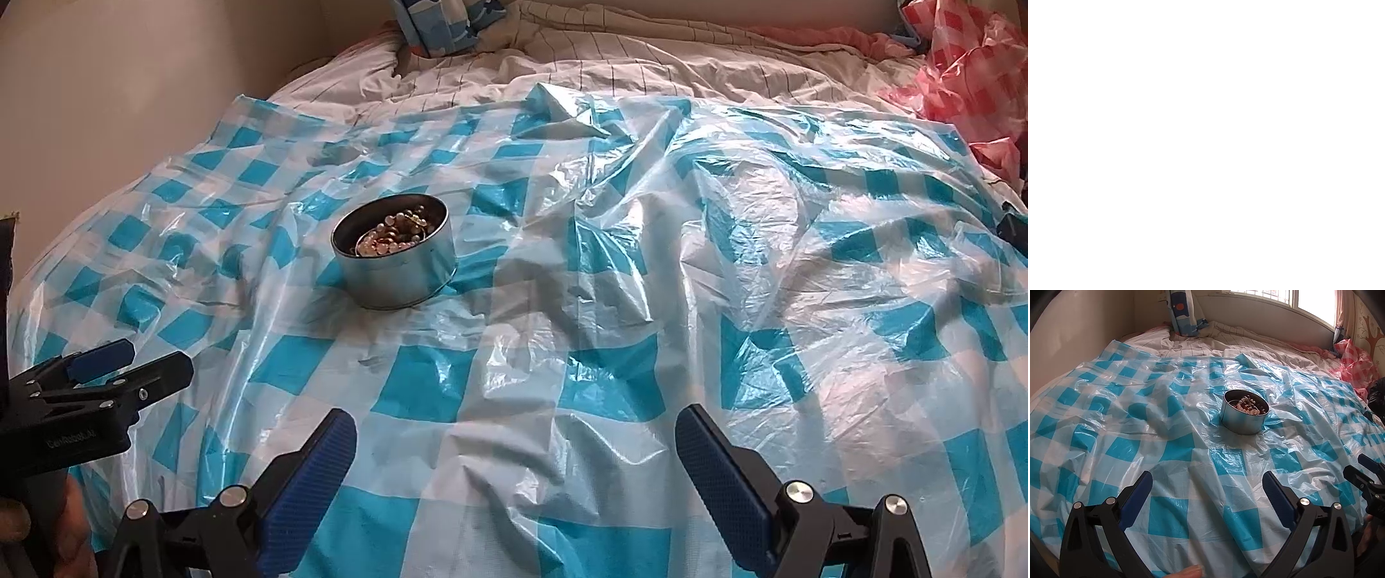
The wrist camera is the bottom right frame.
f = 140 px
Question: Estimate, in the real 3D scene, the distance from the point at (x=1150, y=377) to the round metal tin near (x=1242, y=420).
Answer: about 36.5 cm

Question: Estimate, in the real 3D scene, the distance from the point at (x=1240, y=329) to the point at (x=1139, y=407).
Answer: about 99.8 cm

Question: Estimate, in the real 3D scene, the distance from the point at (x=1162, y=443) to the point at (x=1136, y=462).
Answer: about 5.8 cm

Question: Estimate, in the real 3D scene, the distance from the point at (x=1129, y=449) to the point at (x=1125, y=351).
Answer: about 49.8 cm

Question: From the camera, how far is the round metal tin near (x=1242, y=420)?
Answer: about 24.2 cm

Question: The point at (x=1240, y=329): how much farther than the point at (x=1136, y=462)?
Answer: about 59.2 cm

